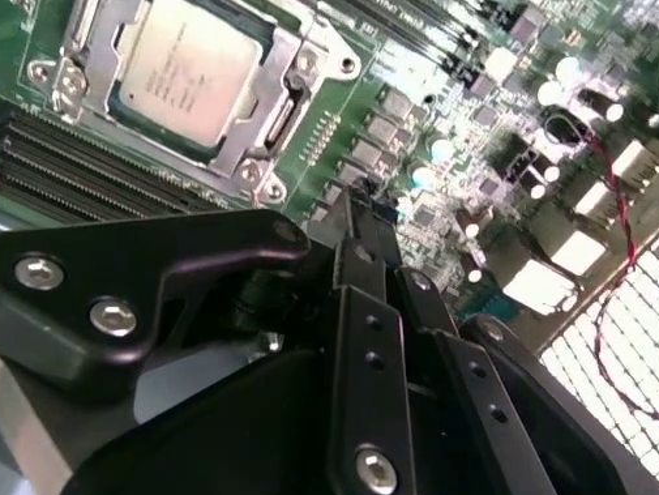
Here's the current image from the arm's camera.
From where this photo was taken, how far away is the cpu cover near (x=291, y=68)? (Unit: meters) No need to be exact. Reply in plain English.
The depth of the cpu cover near (x=291, y=68) is 0.18 m.
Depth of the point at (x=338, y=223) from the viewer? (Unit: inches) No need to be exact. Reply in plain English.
In camera coordinates, the point at (x=338, y=223) has a depth of 6 in.
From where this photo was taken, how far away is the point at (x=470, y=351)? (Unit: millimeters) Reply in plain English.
The range from the camera to the point at (x=470, y=351) is 100 mm.
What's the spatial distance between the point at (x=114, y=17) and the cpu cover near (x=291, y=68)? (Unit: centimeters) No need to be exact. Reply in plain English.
The cpu cover near (x=291, y=68) lies at a distance from the point at (x=114, y=17) of about 6 cm.
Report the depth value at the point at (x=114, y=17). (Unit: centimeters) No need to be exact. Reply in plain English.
The camera sees the point at (x=114, y=17) at a depth of 17 cm.
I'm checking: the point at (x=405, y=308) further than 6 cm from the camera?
Yes.
